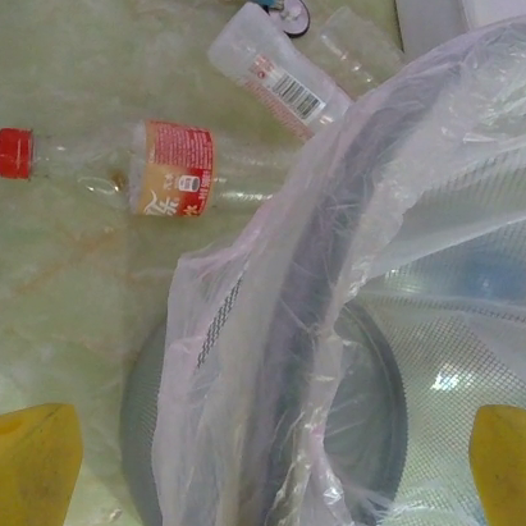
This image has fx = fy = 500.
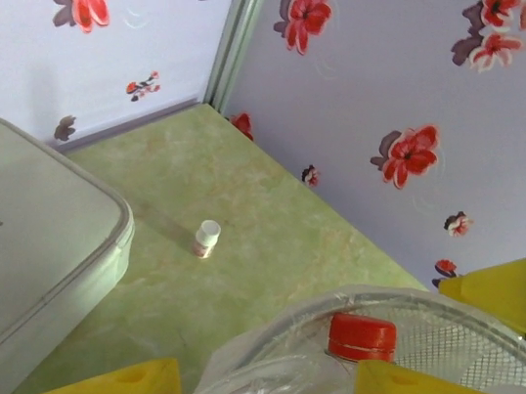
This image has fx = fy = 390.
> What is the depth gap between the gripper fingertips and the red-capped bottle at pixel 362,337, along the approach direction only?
2.2 in
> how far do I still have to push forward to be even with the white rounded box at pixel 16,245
8.6 in
